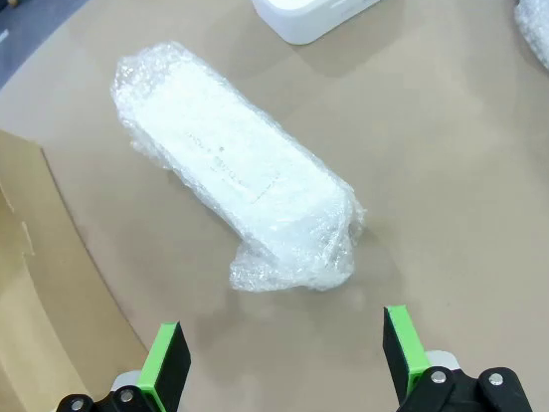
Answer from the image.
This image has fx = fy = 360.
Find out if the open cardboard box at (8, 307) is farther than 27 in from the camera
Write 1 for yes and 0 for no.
0
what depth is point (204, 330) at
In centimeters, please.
Roughly 25.0 cm.
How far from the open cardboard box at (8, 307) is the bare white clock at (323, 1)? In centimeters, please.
Roughly 39.1 cm.
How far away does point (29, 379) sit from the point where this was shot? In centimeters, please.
Roughly 26.6 cm.
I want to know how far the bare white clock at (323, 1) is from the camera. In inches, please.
Roughly 8.9 in.
